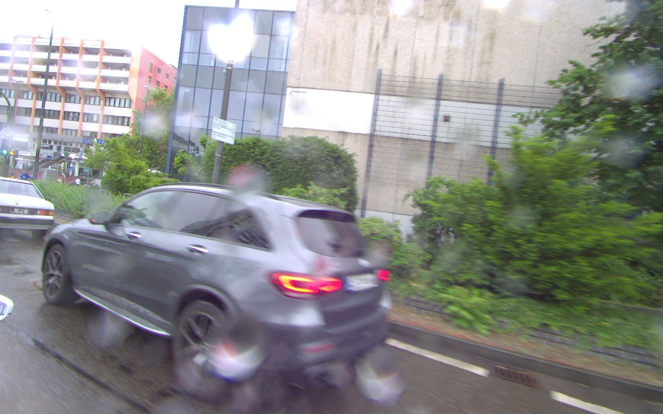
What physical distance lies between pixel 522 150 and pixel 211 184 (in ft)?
41.1

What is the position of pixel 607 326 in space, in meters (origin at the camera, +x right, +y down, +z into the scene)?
(3.93, 1.52, 4.88)

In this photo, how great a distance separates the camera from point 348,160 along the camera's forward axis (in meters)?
12.1

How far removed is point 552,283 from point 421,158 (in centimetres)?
916

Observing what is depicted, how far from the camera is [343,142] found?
1423 cm

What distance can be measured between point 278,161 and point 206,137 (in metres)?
8.27

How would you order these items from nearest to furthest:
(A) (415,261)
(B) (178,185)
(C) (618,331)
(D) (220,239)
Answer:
(D) (220,239) → (C) (618,331) → (A) (415,261) → (B) (178,185)

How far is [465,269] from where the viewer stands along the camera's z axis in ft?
19.4

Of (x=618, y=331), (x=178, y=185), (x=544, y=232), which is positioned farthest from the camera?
(x=178, y=185)

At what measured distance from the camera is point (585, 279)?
502 cm

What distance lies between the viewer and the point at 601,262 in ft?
16.4

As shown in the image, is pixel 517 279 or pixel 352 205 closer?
pixel 517 279

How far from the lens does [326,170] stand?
11.7 meters

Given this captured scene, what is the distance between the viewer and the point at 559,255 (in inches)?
209

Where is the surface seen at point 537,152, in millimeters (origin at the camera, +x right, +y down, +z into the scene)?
(3543, -1068, 5897)

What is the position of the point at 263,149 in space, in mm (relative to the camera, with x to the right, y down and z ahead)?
(-2776, -2544, 13583)

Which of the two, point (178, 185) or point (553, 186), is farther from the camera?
point (178, 185)

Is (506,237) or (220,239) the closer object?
(220,239)

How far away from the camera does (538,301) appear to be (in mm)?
5617

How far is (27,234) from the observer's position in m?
7.65

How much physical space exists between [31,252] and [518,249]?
9231 mm

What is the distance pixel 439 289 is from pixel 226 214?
14.3ft

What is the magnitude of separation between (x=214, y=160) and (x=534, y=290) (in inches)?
503
